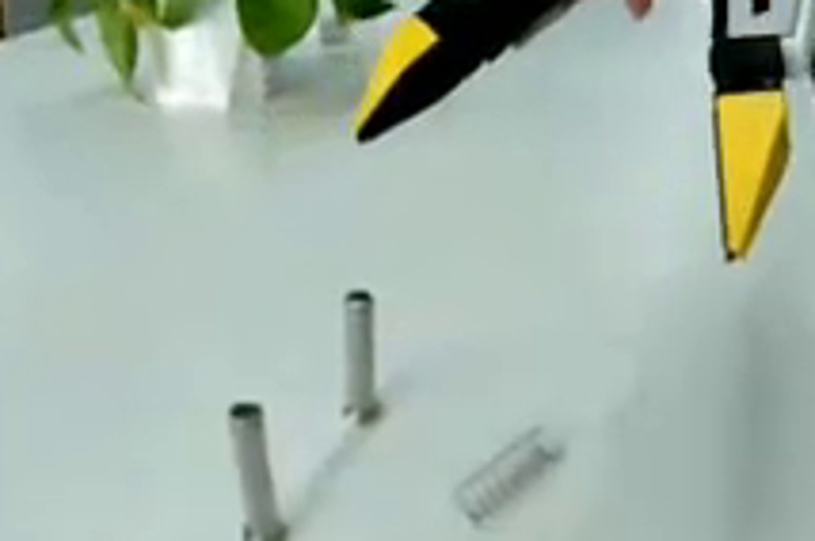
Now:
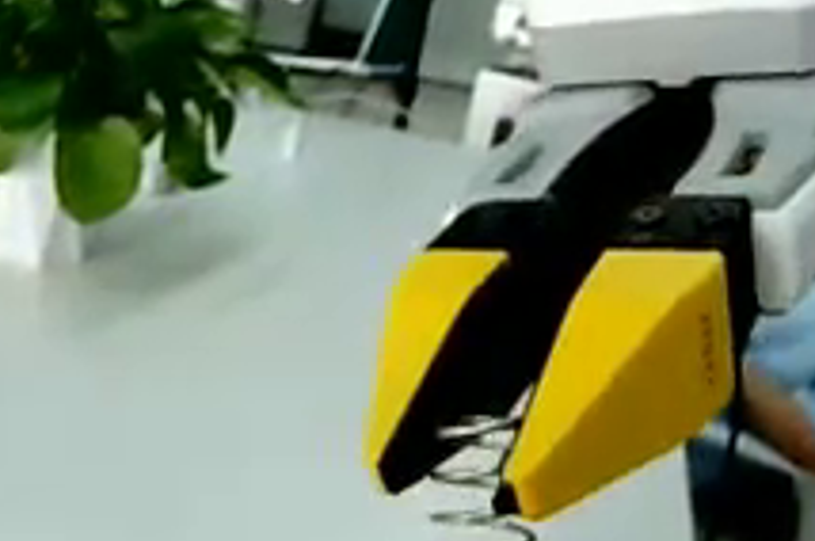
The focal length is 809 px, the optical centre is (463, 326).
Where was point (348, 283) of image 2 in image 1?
[517, 94]
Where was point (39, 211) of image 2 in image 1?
[222, 57]
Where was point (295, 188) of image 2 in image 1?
hidden
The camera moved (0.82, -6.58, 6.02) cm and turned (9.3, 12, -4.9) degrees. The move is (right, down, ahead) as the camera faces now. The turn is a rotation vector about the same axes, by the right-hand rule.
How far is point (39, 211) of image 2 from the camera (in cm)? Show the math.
Same point in image 1: (222, 57)
Lens distortion: too large to triangulate
Estimated depth ≈ 59.8 cm
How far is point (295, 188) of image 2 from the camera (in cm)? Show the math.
Same point in image 1: hidden, so can't triangulate
Estimated depth ≈ 105.8 cm
